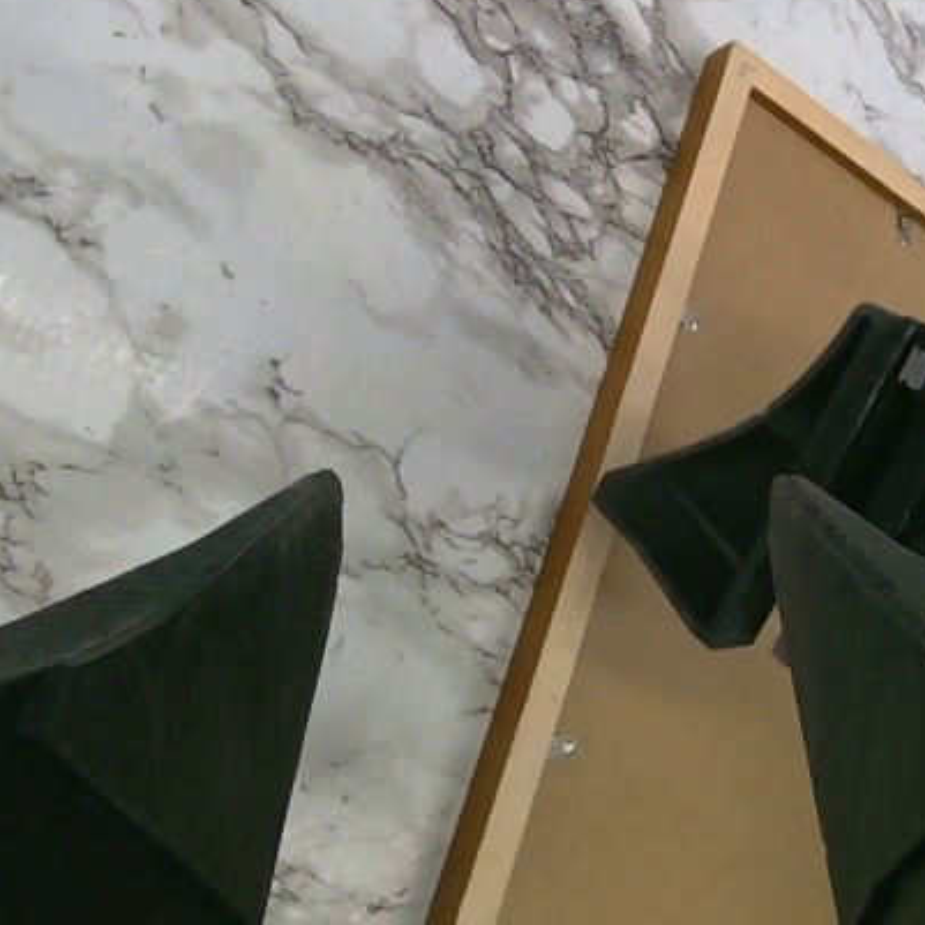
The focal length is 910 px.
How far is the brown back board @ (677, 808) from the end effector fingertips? Something like 26.9 cm.
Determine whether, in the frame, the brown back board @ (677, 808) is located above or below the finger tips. The brown back board @ (677, 808) appears below the finger tips in the frame.
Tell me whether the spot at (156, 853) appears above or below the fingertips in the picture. In the picture, the spot at (156, 853) is below the fingertips.
